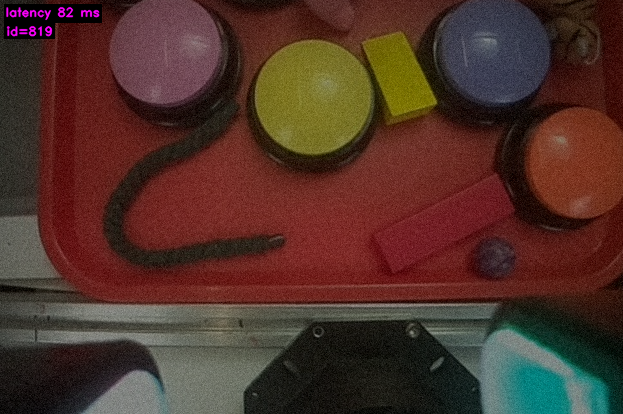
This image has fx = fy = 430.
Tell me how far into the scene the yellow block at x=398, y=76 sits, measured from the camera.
Looks like 27.6 centimetres.
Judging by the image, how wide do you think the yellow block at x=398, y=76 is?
Something like 3.1 centimetres.
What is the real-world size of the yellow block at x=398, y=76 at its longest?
Estimated 5.9 centimetres.
